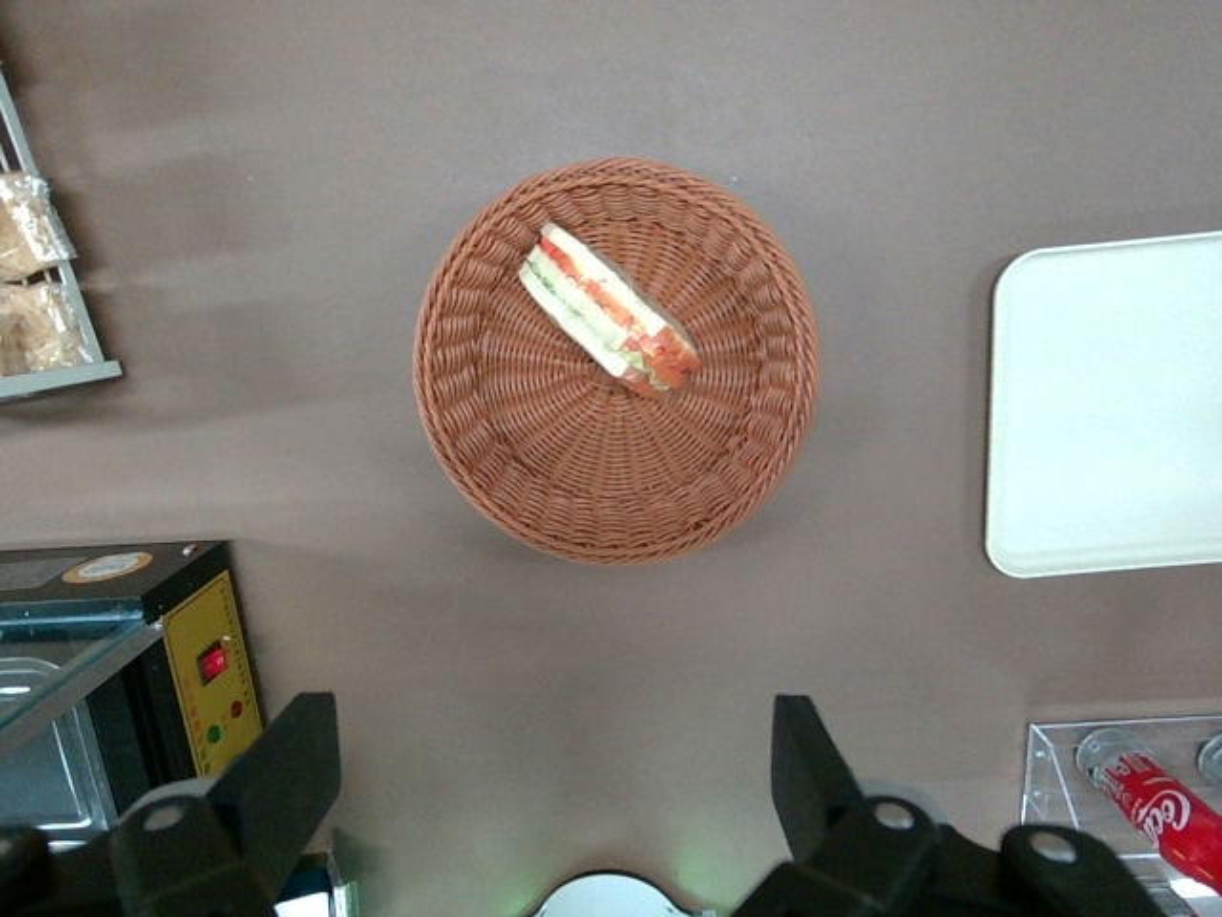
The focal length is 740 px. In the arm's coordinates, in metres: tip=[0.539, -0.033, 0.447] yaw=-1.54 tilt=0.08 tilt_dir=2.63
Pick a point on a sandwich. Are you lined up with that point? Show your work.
Sandwich: pixel (611, 310)
Going straight down, the gripper lands at: (618, 408)
Offset right in the image ~ -0.002 m
Offset up in the image ~ 0.079 m
Image right, in the arm's axes = (cos(yaw), sin(yaw)) = (cos(-1.54), sin(-1.54)) = (0.031, -1.000)
Image up, in the arm's axes = (-sin(yaw), cos(yaw)) = (1.000, 0.031)
Move = offset right * image right + offset up * image up = -0.002 * (0.031, -1.000) + 0.079 * (1.000, 0.031) = (0.079, 0.004) m
Goal = tip + move = (0.539, -0.033) + (0.079, 0.004) = (0.618, -0.029) m
Length of the move = sqrt(0.079**2 + 0.004**2) = 0.079 m
Lined up (within 0.02 m)? 0.079 >= 0.02, so no
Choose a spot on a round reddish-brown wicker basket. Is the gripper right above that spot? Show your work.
Round reddish-brown wicker basket: pixel (497, 449)
Going straight down, the gripper lands at: (618, 408)
Offset right in the image ~ -0.098 m
Offset up in the image ~ -0.031 m
Image right, in the arm's axes = (cos(yaw), sin(yaw)) = (cos(-1.54), sin(-1.54)) = (0.031, -1.000)
Image up, in the arm's axes = (-sin(yaw), cos(yaw)) = (1.000, 0.031)
Move = offset right * image right + offset up * image up = -0.098 * (0.031, -1.000) + (-0.031) * (1.000, 0.031) = (-0.034, 0.097) m
Goal = tip + move = (0.539, -0.033) + (-0.034, 0.097) = (0.505, 0.064) m
Length of the move = sqrt((-0.034)**2 + 0.097**2) = 0.103 m
Lined up (within 0.02 m)? 0.103 >= 0.02, so no
